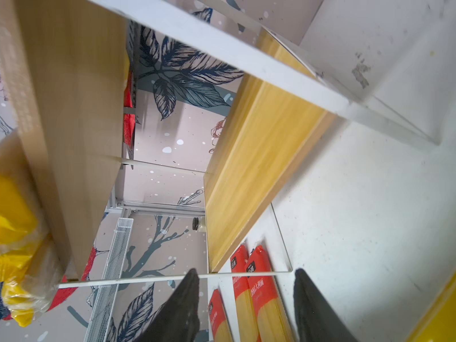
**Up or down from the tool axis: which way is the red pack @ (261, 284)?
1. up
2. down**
2. down

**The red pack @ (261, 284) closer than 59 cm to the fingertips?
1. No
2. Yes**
2. Yes

